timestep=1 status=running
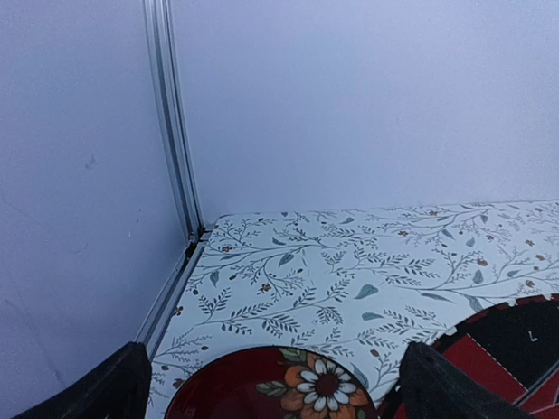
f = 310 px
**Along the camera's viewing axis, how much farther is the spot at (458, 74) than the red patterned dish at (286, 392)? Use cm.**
Subtracting the depth of the red patterned dish at (286, 392) from that of the spot at (458, 74) gives 18.2cm.

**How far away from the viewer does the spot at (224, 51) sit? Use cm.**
From where the picture was taken, the spot at (224, 51) is about 41.7cm away.

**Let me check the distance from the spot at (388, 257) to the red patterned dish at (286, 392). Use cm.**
The distance separating the spot at (388, 257) and the red patterned dish at (286, 392) is roughly 22.9cm.

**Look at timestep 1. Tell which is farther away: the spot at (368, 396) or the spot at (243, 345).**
Ranking the spot at (368, 396) and the spot at (243, 345) by depth, the farther comes out as the spot at (243, 345).

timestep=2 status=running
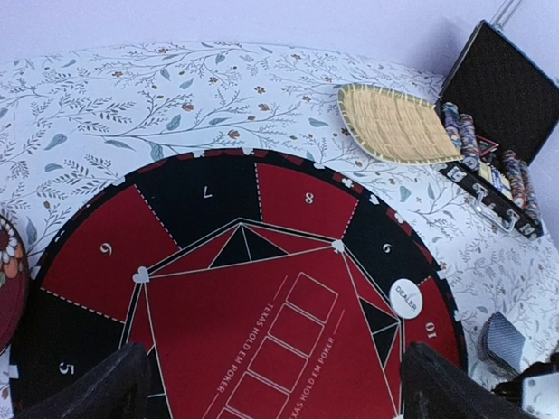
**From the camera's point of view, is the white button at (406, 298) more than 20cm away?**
yes

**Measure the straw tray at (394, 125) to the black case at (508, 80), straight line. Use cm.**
The straw tray at (394, 125) and the black case at (508, 80) sit about 33.6cm from each other.

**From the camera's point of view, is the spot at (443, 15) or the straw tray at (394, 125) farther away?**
Checking the straw tray at (394, 125) against the spot at (443, 15), the farther from the camera turns out to be the spot at (443, 15).

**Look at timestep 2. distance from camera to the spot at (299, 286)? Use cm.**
The spot at (299, 286) is at a depth of 29.3cm.

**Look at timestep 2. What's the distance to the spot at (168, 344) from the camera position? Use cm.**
The estimated depth of the spot at (168, 344) from the camera is 22.9cm.

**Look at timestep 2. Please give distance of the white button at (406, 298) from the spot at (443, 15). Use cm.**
Measured in 3D, the distance from the white button at (406, 298) to the spot at (443, 15) is 64.0cm.

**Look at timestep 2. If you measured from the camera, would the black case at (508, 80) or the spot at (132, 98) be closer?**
Of the black case at (508, 80) and the spot at (132, 98), the one in front from the camera's view is the spot at (132, 98).

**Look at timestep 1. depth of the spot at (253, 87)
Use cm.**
The spot at (253, 87) is at a depth of 44.0cm.

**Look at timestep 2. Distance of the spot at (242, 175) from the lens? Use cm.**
From the lens, the spot at (242, 175) is about 34.1cm away.

